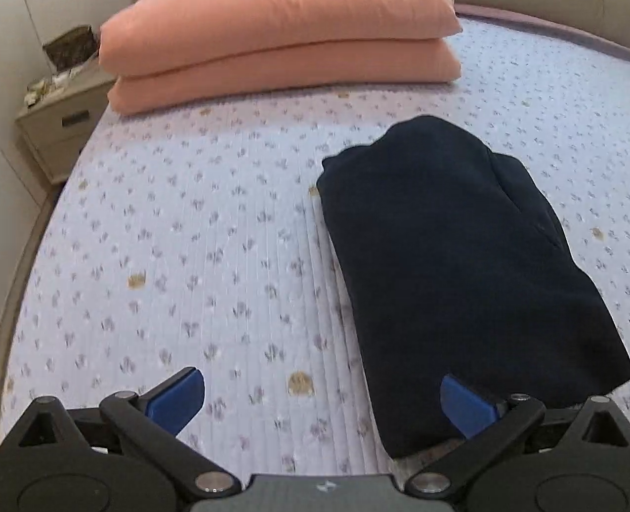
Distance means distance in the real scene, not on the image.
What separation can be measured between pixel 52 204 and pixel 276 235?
51.14 inches

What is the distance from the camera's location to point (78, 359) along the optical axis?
1.076 ft

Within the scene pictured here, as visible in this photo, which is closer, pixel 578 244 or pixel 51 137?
pixel 578 244

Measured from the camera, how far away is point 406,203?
35.3 cm

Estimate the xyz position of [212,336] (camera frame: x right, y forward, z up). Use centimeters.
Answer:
(-10.1, 34.3, -7.8)

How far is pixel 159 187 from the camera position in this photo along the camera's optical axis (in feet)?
1.499

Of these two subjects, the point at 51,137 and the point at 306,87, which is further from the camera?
the point at 51,137

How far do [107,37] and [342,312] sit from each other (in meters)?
0.568

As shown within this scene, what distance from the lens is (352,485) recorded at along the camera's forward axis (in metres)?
0.056

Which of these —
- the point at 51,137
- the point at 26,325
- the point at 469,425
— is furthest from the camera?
the point at 51,137

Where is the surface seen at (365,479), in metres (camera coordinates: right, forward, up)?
(0.009, 0.057, -0.041)

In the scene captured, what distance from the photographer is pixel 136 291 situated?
0.373 metres

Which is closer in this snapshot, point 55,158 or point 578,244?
point 578,244

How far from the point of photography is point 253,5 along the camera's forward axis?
1.480 feet

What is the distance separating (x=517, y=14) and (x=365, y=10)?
78.3cm

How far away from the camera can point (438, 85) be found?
1.939ft

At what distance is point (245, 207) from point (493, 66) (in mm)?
651

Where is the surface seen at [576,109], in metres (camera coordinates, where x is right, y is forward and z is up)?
(0.565, 0.591, 0.329)

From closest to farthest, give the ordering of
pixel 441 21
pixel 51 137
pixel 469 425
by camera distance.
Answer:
pixel 469 425 < pixel 441 21 < pixel 51 137

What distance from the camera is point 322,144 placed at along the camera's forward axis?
1.611 ft

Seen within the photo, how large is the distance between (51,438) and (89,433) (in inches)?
0.47

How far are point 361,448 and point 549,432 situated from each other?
0.238m

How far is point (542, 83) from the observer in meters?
0.640
